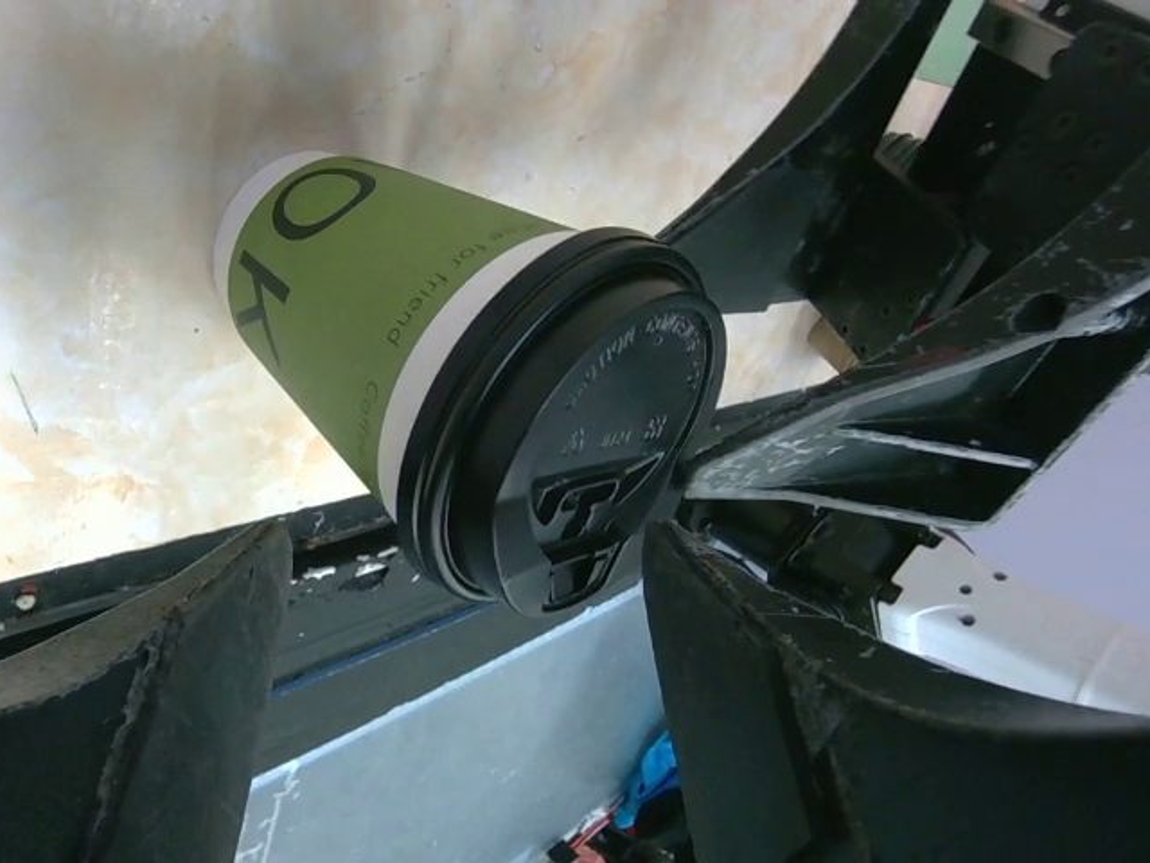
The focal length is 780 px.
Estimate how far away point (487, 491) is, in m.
0.140
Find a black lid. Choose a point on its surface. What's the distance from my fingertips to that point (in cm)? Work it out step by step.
Where the fingertips would meet: pixel (463, 533), depth ≈ 14.9 cm
Black lid: pixel (575, 391), depth ≈ 14.3 cm
Forward = object depth - fingertip depth = 14.3 - 14.9 = -0.6 cm
Right of the fingertips ≈ 2.1 cm
Down from the fingertips ≈ -2.7 cm
Total distance = sqrt(forward^2 + right^2 + down^2) = sqrt((-0.6)^2 + 2.1^2 + (-2.7)^2) = 3.5 cm
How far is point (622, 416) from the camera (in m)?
0.158
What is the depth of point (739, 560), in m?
0.560
